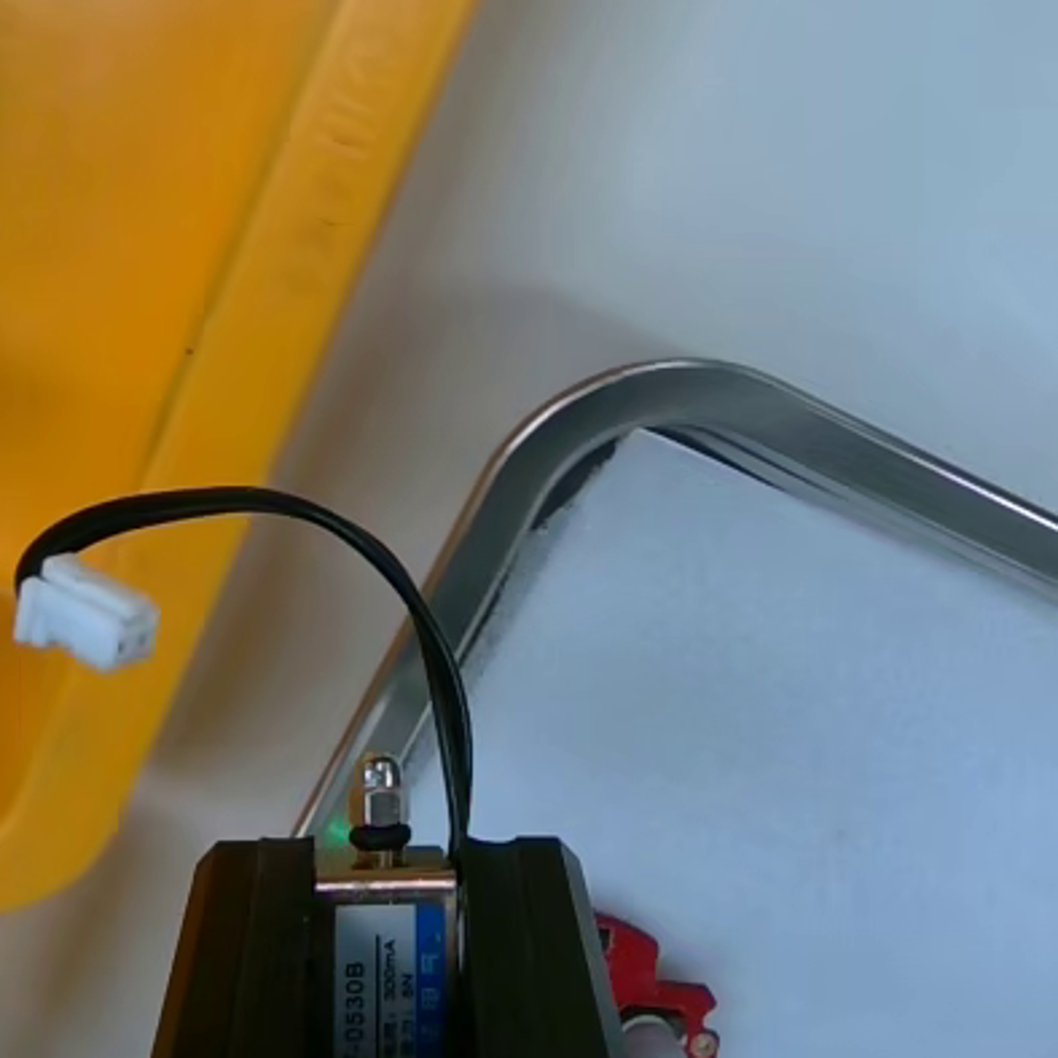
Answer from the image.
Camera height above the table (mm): 213
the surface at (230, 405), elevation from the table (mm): 69
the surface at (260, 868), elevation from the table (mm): 131
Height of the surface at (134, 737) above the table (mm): 68
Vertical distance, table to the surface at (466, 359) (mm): 0
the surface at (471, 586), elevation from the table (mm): 30
